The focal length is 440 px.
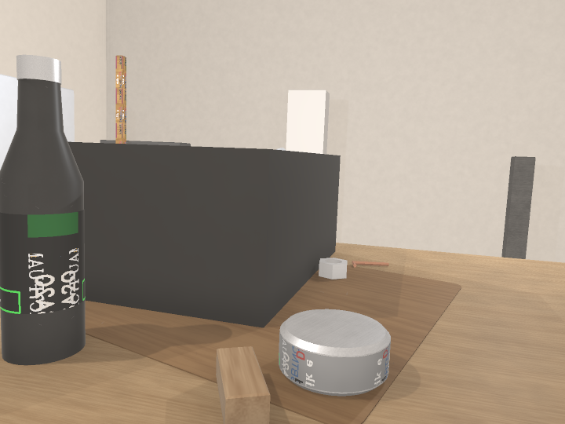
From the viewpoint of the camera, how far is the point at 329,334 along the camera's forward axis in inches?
12.73

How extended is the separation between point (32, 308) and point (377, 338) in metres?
0.26

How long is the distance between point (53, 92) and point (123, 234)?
168mm

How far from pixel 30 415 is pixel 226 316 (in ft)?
0.62

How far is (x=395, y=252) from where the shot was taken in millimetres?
799

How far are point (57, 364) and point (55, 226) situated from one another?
10.6cm

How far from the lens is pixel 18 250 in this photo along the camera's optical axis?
327 millimetres

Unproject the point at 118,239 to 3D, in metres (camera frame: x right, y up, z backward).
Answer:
(-0.171, -0.029, -0.461)

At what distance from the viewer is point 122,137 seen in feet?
6.59

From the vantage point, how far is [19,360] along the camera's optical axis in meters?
0.34

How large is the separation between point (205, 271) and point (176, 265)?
0.109 feet

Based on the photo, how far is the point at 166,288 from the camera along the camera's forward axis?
0.45 m

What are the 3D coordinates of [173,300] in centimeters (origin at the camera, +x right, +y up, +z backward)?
(-11.1, -9.0, -44.9)

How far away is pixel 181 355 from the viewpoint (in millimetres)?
360

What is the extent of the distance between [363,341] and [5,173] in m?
0.29

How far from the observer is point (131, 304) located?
465mm

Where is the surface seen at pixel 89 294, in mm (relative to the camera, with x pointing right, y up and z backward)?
(-209, -89, -480)

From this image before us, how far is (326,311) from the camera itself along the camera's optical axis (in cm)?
37.3

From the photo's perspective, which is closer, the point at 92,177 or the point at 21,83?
the point at 21,83

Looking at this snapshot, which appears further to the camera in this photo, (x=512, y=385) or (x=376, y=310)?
(x=376, y=310)
